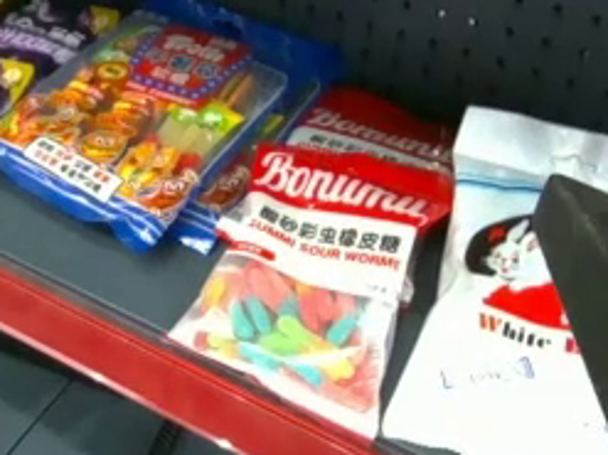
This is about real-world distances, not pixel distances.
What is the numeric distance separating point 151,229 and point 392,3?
0.840ft

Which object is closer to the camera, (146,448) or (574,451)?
(574,451)

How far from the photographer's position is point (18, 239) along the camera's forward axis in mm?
511

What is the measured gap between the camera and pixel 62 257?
504 millimetres

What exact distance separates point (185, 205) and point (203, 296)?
0.234ft

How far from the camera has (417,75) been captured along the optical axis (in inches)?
25.28

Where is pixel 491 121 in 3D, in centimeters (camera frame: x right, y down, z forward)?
(11.2, -6.5, 52.7)

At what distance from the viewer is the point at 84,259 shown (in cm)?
50.4

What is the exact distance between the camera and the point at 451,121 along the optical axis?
0.658m

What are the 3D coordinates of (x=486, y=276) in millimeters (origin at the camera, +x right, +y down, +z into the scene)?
(99, 28, 474)

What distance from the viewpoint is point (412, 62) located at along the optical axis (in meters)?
0.636

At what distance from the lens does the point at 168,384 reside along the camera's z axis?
466mm

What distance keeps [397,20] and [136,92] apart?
0.656ft

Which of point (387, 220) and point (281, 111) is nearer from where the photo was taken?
point (387, 220)

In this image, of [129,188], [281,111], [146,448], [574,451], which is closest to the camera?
[574,451]

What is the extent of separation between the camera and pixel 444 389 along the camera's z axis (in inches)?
17.55

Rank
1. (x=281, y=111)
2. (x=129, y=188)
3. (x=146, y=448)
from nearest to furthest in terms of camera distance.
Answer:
(x=129, y=188), (x=281, y=111), (x=146, y=448)

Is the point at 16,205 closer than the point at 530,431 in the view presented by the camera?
No

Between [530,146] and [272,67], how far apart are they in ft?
0.647

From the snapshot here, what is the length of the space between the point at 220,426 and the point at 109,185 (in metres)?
0.167

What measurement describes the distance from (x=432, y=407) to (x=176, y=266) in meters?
0.174

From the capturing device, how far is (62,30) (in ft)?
2.151

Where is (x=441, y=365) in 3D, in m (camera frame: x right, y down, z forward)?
(0.072, 0.074, 0.453)
